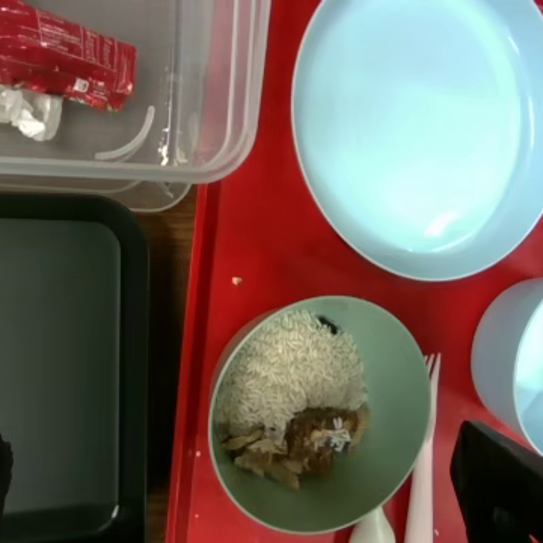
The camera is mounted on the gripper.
If the pale green bowl located at 337,498 is your reference, is the red tray located at 266,242 up or down in this image?
up

Should a helper move the pale green bowl located at 337,498 left or right, as seen here, to put it in line with the gripper?
left

Does a forward move of 6.4 cm leave the gripper's fingertips short of the pale green bowl located at 337,498?
yes

Seen in this image, does the red tray located at 266,242 lie right or left of the gripper?
right

